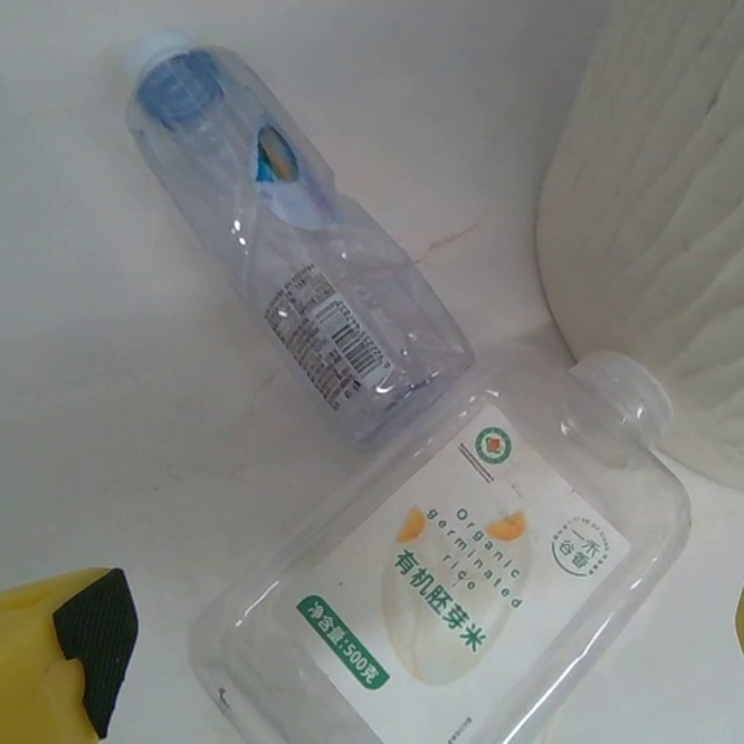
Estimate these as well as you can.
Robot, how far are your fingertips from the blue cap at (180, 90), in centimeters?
It measures 22.2cm.
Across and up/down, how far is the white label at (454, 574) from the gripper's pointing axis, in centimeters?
Move 0.7cm right and 5.2cm down.
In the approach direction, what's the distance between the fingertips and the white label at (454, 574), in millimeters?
Roughly 59mm.
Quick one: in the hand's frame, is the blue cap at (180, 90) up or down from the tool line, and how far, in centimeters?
Shift 6.8cm up.
